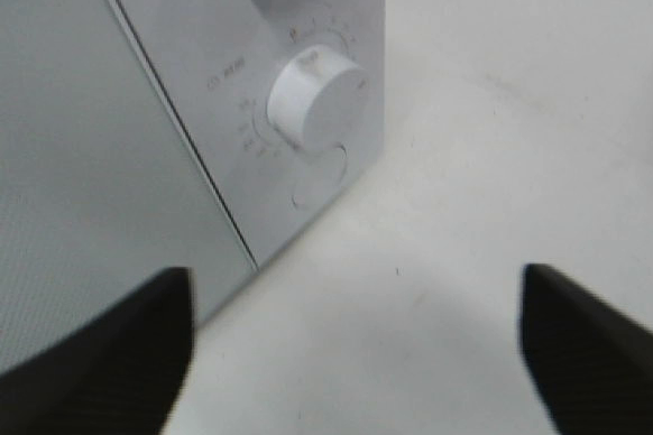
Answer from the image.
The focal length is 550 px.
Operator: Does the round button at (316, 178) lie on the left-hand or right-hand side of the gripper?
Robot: left
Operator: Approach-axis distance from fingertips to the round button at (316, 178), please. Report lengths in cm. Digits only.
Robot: 14.7
